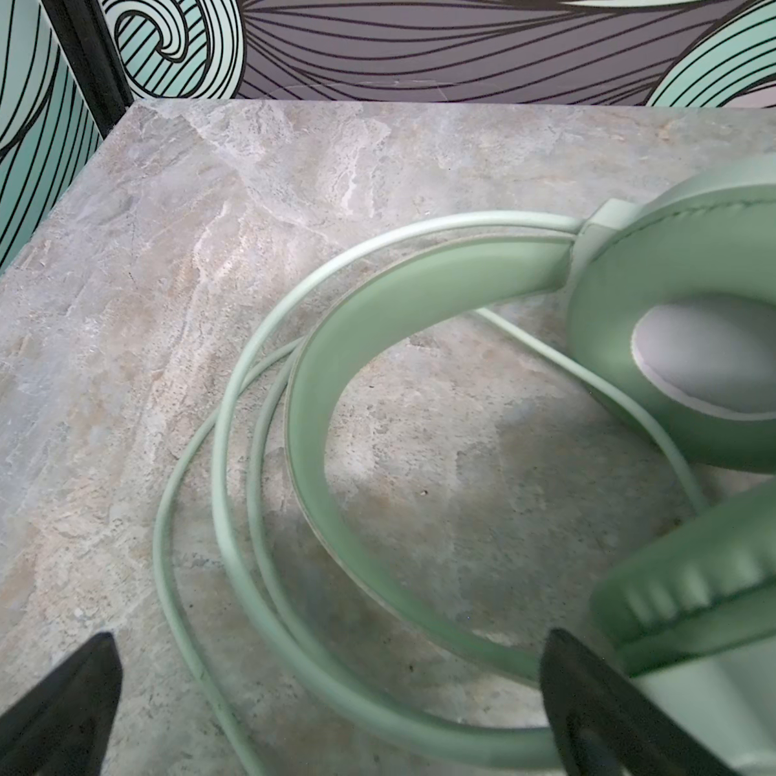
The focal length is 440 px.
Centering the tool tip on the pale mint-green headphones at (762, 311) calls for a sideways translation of 12.4 cm to the right.
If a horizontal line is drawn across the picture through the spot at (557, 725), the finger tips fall above it.
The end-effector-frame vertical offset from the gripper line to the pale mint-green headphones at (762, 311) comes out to 5.3 cm up.
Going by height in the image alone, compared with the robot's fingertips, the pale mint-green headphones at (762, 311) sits higher.
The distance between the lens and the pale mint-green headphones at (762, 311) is 12.3 cm.
